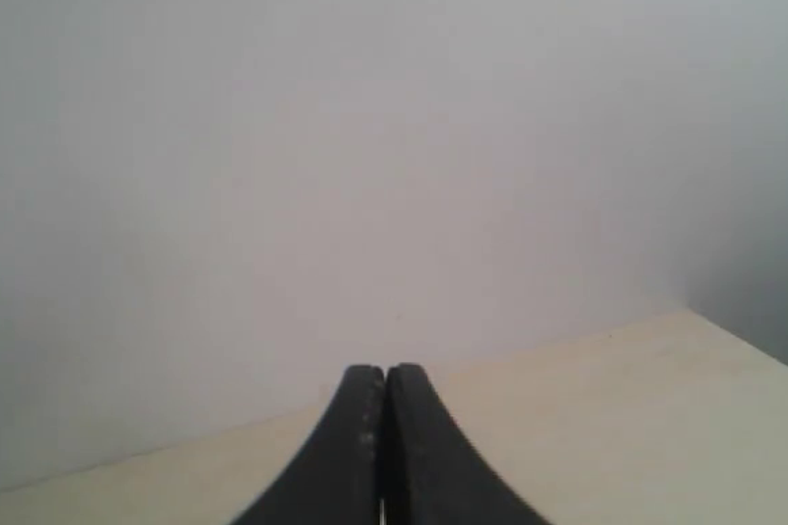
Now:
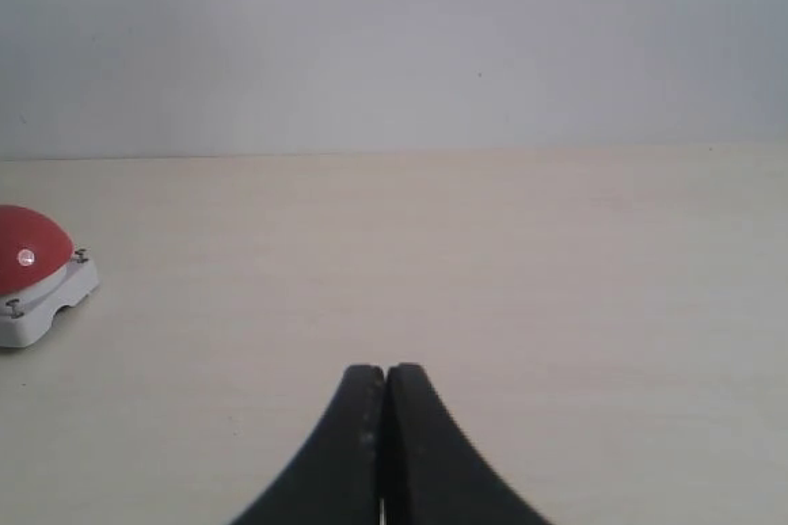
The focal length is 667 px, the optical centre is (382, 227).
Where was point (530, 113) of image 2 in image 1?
[462, 346]
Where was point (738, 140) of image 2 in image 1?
[642, 329]
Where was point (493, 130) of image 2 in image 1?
[433, 368]
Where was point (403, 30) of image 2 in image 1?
[335, 305]
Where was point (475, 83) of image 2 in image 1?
[407, 333]
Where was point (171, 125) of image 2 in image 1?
[140, 433]
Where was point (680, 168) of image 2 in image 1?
[601, 369]
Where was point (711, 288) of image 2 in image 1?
[651, 495]
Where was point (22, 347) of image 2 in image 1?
out of view
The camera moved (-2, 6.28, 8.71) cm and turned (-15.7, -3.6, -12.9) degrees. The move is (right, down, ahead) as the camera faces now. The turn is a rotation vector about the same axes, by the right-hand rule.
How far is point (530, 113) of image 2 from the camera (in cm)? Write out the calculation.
Match in image 1: (462, 346)
Lens distortion: small
Corrected for the turn = (462, 346) rotated by (15.7, 3.6, 12.9) degrees = (495, 183)
Disparity in y = 183 - 113 = 70 px
Pixels from centre = 183 - 227 = -44 px
Depth = (focal length · move down - pixels from centre · move ahead) / disparity = (667 · 6.28 - (-44) · 8.71) / 70 = (4188.76 - (-383.24)) / 70 = 4572 / 70 = 65.3 cm
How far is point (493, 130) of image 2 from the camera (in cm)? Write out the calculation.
Match in image 1: (433, 368)
Lens distortion: small
Corrected for the turn = (433, 368) rotated by (15.7, 3.6, 12.9) degrees = (462, 197)
Disparity in y = 197 - 130 = 67 px
Pixels from centre = 197 - 227 = -30 px
Depth = (focal length · move down - pixels from centre · move ahead) / disparity = (667 · 6.28 - (-30) · 8.71) / 67 = (4188.76 - (-261.3)) / 67 = 4450.06 / 67 = 66.4 cm
